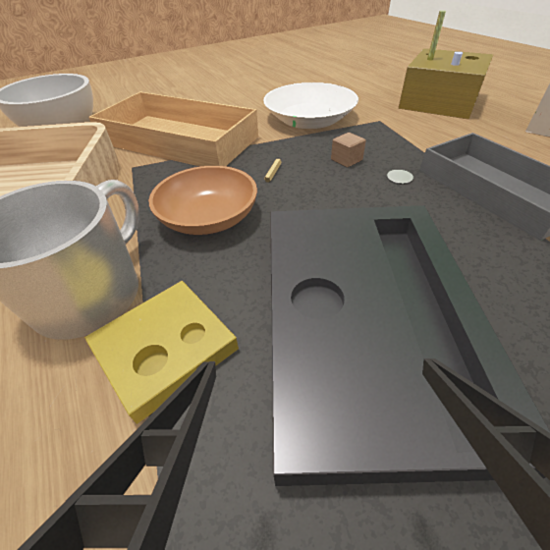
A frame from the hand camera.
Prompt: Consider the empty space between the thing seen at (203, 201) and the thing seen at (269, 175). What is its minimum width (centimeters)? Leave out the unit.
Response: 3

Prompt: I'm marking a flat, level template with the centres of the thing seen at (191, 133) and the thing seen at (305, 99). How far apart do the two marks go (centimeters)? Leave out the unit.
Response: 17

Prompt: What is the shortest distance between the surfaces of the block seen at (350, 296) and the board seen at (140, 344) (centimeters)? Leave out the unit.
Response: 2

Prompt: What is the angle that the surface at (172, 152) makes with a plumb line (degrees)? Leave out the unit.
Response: 0

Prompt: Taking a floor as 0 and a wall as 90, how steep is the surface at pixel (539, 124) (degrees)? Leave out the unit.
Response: 90

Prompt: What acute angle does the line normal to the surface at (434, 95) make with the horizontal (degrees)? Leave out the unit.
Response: 0

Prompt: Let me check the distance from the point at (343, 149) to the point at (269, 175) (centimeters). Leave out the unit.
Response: 8

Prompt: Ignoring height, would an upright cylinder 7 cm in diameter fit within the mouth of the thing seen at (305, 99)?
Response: yes

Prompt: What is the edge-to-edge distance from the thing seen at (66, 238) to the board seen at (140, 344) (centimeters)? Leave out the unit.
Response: 1

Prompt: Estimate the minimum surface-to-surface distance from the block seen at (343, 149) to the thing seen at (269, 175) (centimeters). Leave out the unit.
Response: 5

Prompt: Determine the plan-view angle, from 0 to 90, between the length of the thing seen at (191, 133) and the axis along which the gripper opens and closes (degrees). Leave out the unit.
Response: 26

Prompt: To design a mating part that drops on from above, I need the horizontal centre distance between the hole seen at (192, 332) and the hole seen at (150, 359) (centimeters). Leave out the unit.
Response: 3

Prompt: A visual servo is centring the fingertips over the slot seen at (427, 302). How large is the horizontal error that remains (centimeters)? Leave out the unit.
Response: 11

